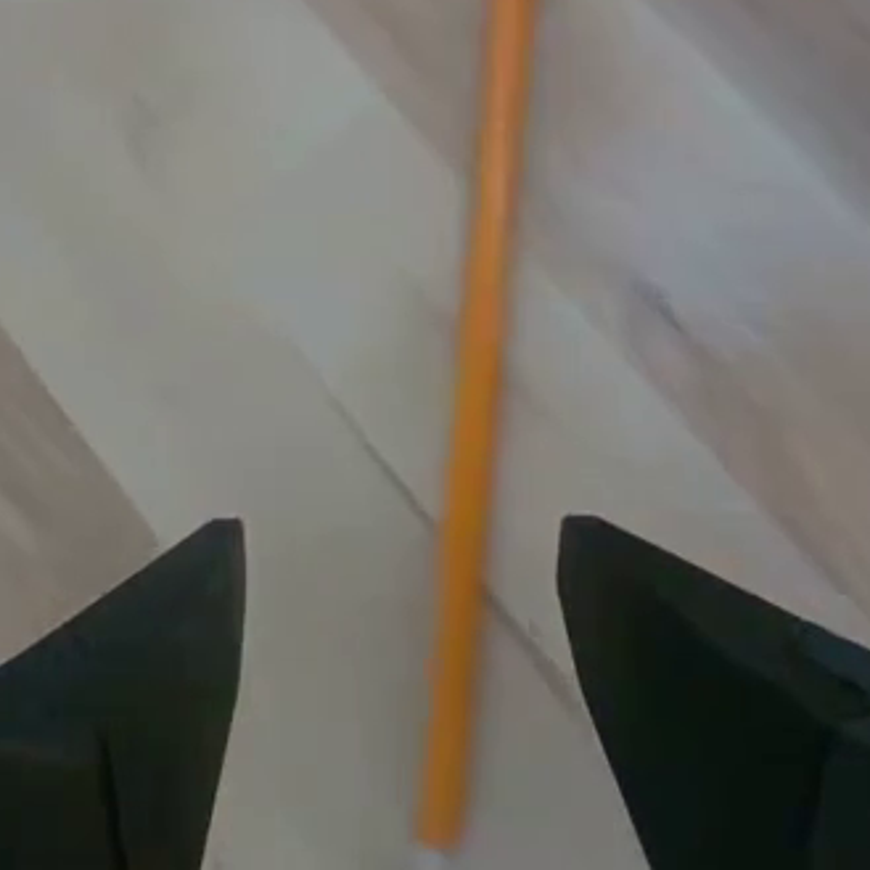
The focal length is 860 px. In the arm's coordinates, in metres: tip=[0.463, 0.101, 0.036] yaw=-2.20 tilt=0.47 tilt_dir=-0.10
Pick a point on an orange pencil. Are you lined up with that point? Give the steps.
Orange pencil: pixel (477, 368)
Where the gripper would land: (442, 515)
Offset right in the picture ≈ 0.006 m
Offset up in the picture ≈ 0.026 m
Picture right, in the arm's axes = (cos(yaw), sin(yaw)) = (cos(-2.20), sin(-2.20)) = (-0.589, -0.808)
Picture up, in the arm's axes = (-sin(yaw), cos(yaw)) = (0.808, -0.589)
Move = offset right × picture right + offset up × picture up = 0.006 × (-0.589, -0.808) + 0.026 × (0.808, -0.589) = (0.017, -0.020) m
New position = tip + move = (0.463, 0.101) + (0.017, -0.020) = (0.480, 0.081) m
Length of the move = √(0.017² + (-0.020)²) = 0.026 m
Lined up (within 0.02 m)? 0.026 ≥ 0.02, so no
